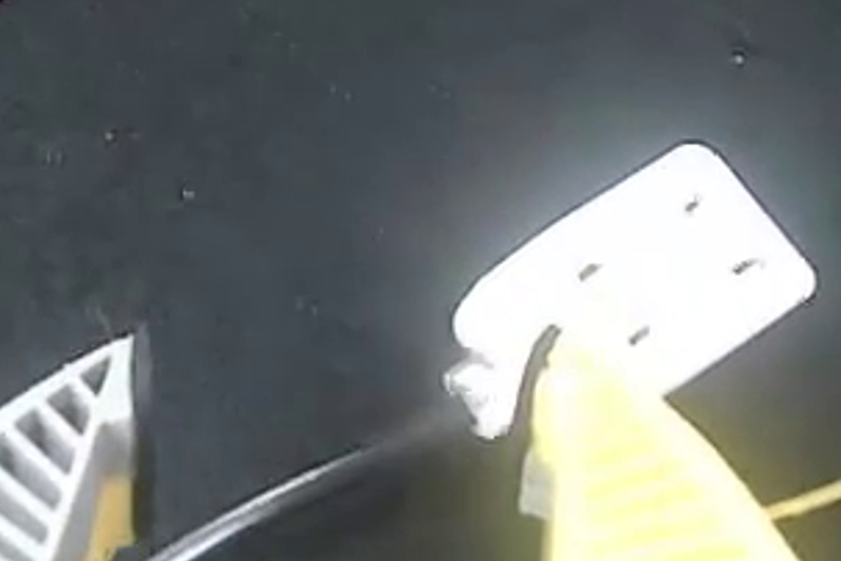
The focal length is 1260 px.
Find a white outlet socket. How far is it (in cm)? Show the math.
Position in the image: (639, 276)
Edge pixels: (558, 219), (672, 390)
Size in pixels = √((672 − 558)² + (390 − 219)²) = 206 px
True size ≈ 3.0 cm
Depth = focal length × true size / size in pixels = 1260 × 3.0 / 206 = 18.3 cm
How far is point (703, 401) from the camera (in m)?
0.203
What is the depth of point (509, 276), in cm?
18.8
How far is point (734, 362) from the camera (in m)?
0.206
